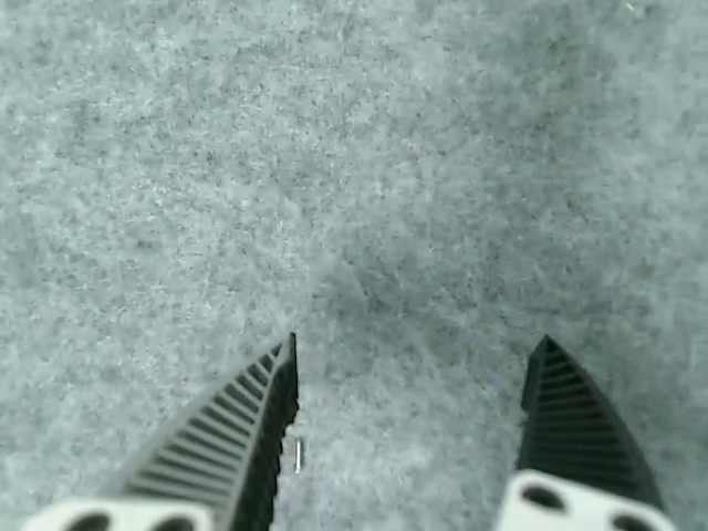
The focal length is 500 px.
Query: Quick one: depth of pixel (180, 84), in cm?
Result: About 16.0 cm.
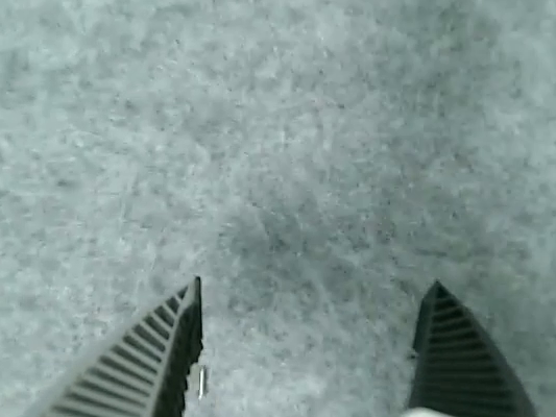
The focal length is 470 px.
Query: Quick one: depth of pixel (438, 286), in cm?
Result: About 11.5 cm.
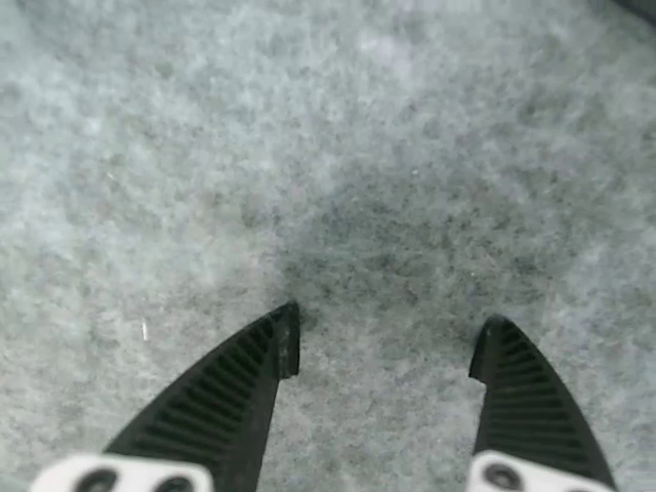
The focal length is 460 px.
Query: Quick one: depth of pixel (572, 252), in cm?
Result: About 11.4 cm.
